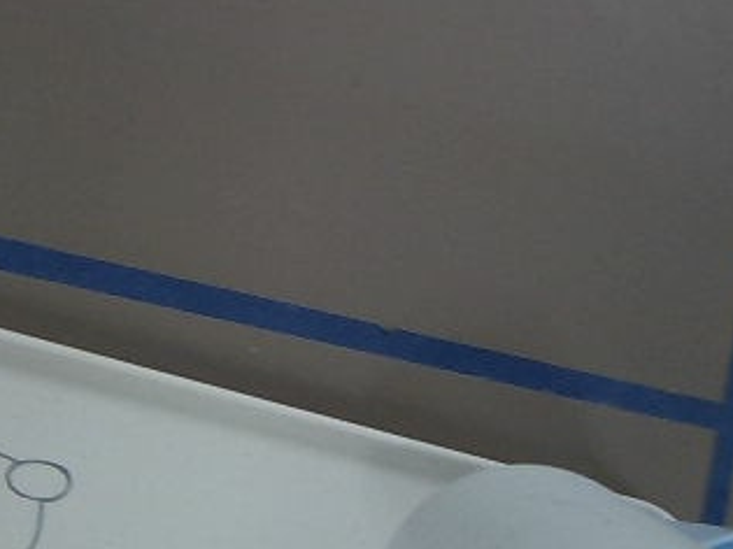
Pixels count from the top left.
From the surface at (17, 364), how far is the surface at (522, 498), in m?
They're about 0.183 metres apart.
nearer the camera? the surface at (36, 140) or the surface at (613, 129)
The surface at (36, 140) sits closer.
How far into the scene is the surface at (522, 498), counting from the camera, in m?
It's 0.203 metres away.
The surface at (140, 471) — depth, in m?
It's 0.337 metres away.
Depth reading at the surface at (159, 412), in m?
I'd say 0.338 metres.
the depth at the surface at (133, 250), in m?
That's 0.340 metres.
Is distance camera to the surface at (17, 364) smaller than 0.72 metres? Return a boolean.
True
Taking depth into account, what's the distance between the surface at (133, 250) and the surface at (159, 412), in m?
I'd say 0.052 metres.
